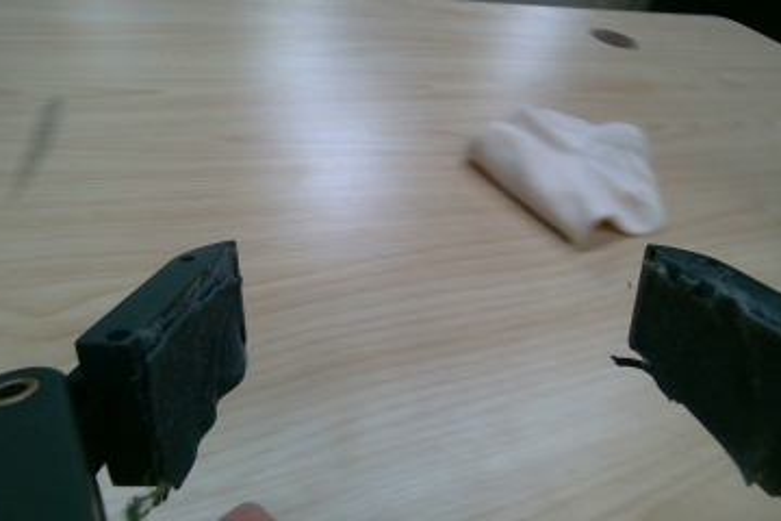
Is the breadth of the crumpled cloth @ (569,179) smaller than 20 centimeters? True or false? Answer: true
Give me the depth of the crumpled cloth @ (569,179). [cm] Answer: 24.2
